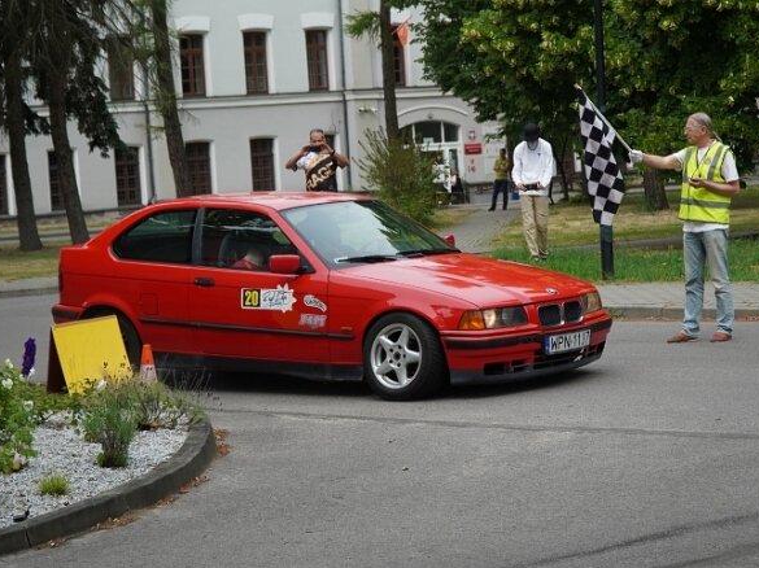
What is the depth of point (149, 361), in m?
11.406
